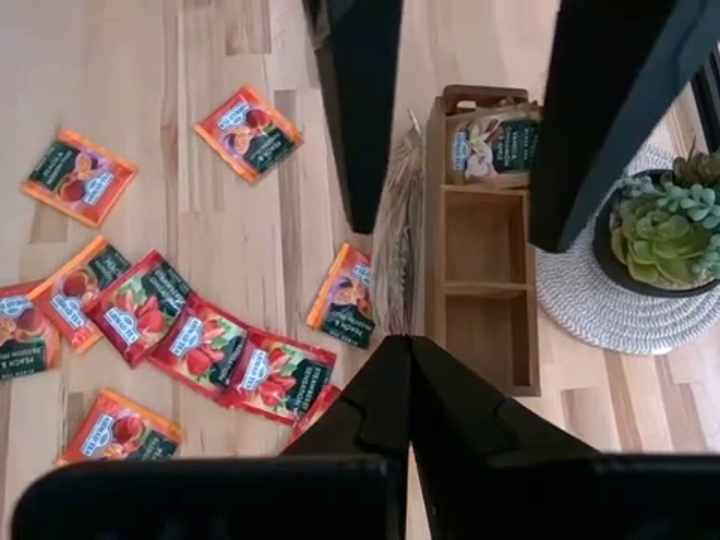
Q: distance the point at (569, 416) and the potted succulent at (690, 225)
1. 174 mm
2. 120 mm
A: 1. 174 mm
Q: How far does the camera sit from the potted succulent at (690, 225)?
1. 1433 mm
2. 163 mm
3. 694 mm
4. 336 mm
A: 4. 336 mm
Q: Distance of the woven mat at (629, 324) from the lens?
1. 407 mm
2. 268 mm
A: 1. 407 mm
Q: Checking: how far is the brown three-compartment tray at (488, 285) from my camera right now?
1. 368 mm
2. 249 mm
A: 1. 368 mm
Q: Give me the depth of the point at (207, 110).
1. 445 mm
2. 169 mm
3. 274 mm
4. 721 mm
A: 1. 445 mm
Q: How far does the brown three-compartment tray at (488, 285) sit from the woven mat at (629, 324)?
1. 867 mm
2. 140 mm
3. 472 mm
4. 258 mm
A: 2. 140 mm
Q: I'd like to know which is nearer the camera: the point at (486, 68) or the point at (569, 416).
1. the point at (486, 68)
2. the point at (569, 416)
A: 2. the point at (569, 416)
